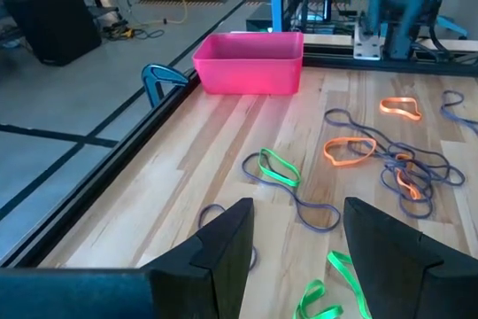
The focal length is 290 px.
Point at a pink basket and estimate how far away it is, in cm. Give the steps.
Location: (248, 63)
Opposite edges: (194, 63), (301, 63)
Span in the image = 301 - 194 = 107 px
True span: about 17.5 cm
Distance from the camera = focal length * true span / span in the image = 290 * 17.5 / 107 = 47.4 cm
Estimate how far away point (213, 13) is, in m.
3.793
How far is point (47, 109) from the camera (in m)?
2.214
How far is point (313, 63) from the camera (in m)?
0.573
